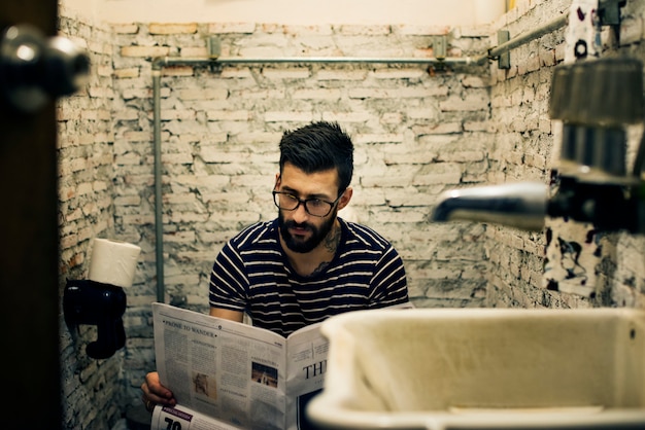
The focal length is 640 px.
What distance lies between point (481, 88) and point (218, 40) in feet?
4.22

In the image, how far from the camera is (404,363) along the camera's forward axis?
1160mm

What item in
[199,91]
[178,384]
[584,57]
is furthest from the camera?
[199,91]

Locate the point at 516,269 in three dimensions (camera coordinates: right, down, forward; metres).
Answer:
(0.83, 0.23, 2.72)

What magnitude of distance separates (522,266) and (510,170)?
1.47 ft

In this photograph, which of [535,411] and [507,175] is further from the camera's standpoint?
[507,175]

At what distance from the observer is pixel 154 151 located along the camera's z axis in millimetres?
3139

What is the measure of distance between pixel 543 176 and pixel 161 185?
1.80 metres

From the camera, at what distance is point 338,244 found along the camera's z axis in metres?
2.10

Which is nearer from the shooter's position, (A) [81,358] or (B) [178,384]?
(B) [178,384]

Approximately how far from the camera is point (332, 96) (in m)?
3.11

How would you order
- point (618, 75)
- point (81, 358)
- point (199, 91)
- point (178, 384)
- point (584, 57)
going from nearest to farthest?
point (618, 75) < point (584, 57) < point (178, 384) < point (81, 358) < point (199, 91)

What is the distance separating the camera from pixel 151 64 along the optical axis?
3082mm

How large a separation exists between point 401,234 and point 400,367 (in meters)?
2.05

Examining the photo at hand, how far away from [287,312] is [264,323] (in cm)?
9

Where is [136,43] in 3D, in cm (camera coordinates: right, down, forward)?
(-90, -83, 309)

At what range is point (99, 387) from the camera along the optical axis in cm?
290

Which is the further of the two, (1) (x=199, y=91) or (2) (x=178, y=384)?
(1) (x=199, y=91)

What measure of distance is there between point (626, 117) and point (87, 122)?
2310 mm

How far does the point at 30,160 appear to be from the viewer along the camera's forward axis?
77 cm

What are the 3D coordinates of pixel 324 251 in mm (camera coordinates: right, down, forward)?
(5, 120, 2082)

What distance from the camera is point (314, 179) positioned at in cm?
201

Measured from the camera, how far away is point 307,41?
3.08m
